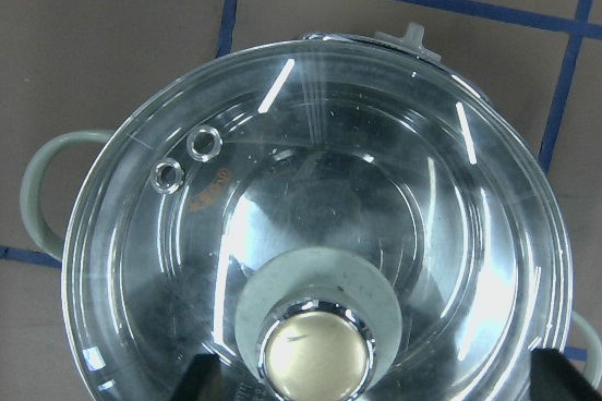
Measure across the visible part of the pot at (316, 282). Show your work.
Actual size ≈ 25.7 cm
Edges: (29, 232), (565, 232)
Size in the image = 565 − 29 = 536 px
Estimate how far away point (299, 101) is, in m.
0.244
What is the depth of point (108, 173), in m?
0.233
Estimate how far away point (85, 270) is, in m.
0.238
